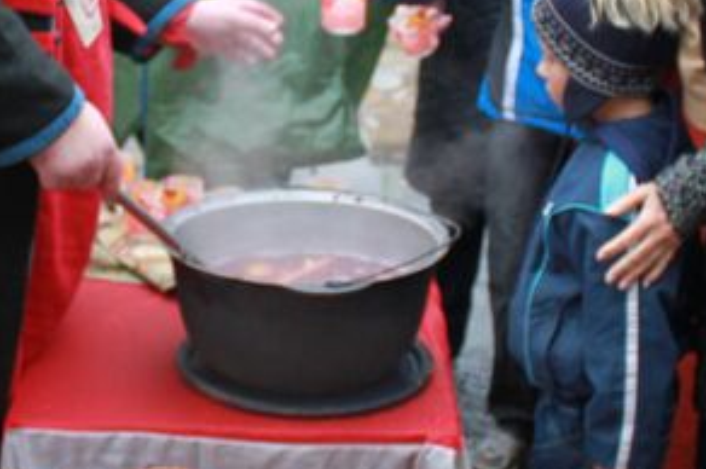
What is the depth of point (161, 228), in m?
2.449
